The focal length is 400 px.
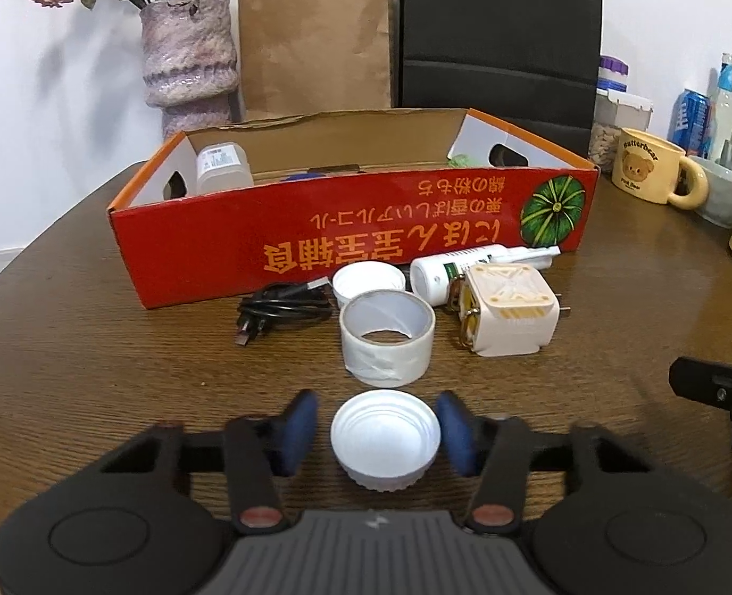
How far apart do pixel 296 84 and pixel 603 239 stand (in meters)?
0.410

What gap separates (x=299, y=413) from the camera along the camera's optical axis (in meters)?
0.116

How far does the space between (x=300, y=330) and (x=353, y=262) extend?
0.058 meters

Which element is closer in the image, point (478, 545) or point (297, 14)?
point (478, 545)

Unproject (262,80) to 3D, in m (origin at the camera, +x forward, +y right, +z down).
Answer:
(0.471, -0.143, -0.296)

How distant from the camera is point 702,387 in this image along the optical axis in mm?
123

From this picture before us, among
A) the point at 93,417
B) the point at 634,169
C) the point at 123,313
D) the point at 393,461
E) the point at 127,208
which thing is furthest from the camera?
the point at 634,169

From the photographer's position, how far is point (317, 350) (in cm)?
20.1

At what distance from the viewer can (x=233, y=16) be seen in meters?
0.448

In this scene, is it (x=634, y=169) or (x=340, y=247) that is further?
(x=634, y=169)

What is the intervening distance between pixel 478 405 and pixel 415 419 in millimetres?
47

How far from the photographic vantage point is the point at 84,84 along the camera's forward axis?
49.5 cm

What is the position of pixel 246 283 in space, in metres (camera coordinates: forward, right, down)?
(0.237, -0.074, -0.008)

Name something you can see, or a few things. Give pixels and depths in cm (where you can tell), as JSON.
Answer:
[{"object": "red cardboard box", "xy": [359, 235], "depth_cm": 23.5}, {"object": "white screw cap", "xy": [385, 434], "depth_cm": 13.6}, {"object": "white plug adapter", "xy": [508, 314], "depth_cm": 17.9}, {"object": "black cable", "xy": [280, 313]}, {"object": "white tape roll", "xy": [387, 339]}, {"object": "small white container", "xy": [222, 165], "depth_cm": 25.7}]

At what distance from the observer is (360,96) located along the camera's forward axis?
465 mm

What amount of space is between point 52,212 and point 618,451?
949 millimetres

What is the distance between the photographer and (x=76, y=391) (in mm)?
172

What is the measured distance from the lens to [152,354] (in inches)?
7.80
